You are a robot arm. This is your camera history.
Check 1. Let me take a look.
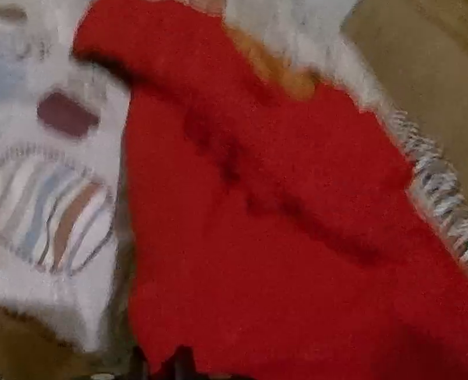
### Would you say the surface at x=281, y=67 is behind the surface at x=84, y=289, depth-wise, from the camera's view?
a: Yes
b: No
a

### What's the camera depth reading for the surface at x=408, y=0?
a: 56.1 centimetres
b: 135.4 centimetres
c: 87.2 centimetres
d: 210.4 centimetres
b

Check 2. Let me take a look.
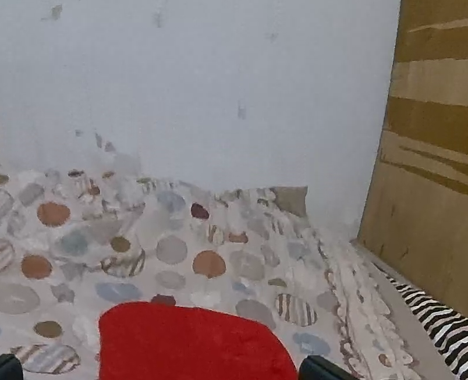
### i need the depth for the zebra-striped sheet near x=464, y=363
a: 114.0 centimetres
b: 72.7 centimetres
b

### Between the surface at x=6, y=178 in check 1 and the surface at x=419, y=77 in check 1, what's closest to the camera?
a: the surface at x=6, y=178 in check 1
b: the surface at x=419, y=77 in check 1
a

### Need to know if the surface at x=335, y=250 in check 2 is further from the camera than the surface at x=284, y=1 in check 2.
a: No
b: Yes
a

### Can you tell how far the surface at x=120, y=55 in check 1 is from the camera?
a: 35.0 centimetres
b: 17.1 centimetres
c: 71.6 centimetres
a

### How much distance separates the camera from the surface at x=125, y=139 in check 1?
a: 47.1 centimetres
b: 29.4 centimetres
b

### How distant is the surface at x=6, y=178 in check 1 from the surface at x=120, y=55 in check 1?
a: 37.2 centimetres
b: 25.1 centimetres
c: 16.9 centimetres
c

